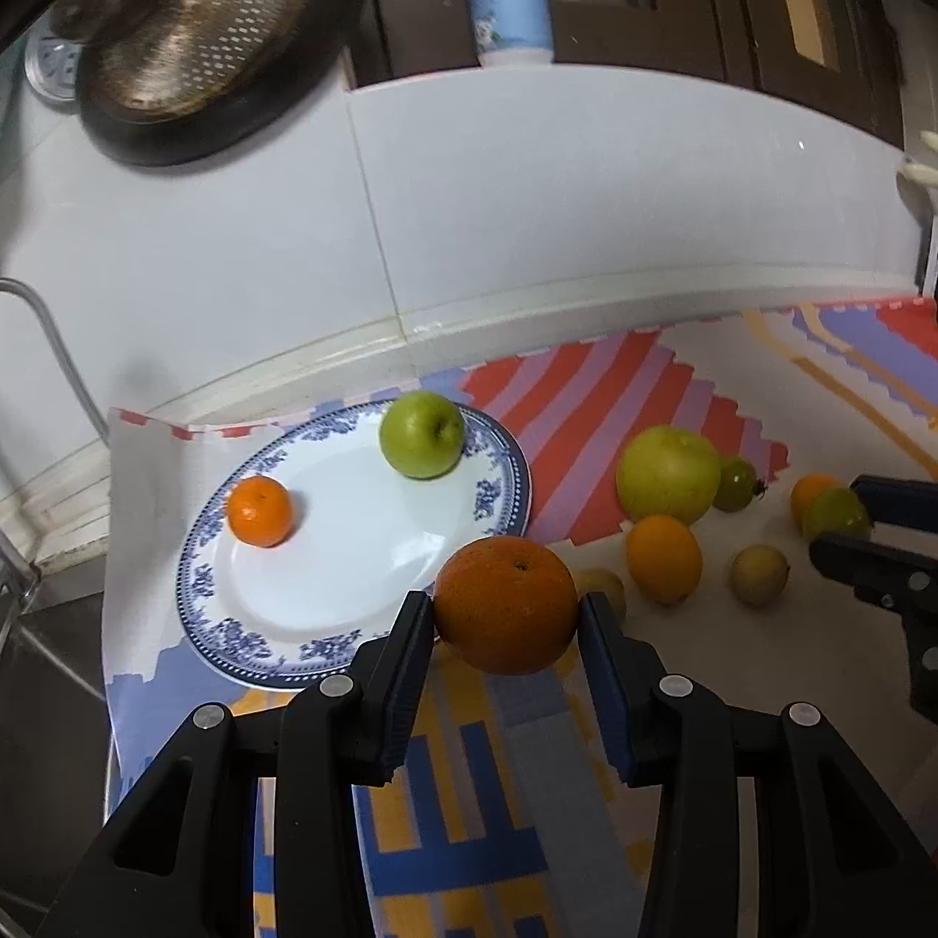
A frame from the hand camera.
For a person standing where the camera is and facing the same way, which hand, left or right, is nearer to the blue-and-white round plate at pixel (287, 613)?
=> left
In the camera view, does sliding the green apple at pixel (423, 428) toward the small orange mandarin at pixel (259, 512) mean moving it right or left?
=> left
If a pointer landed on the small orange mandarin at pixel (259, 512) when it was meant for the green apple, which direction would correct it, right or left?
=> right
